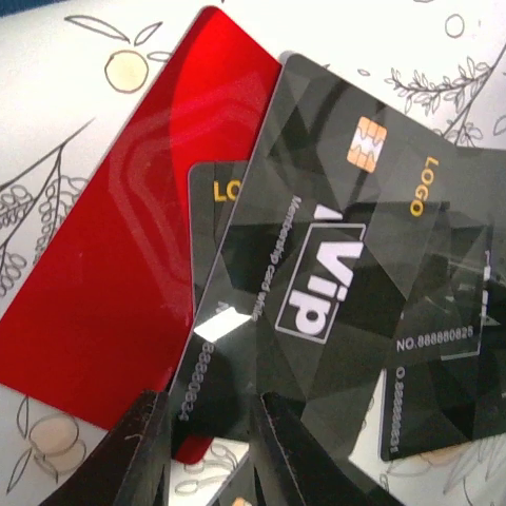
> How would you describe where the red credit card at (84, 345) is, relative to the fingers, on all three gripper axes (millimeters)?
Roughly 25 millimetres left, 16 millimetres up and 2 millimetres forward.
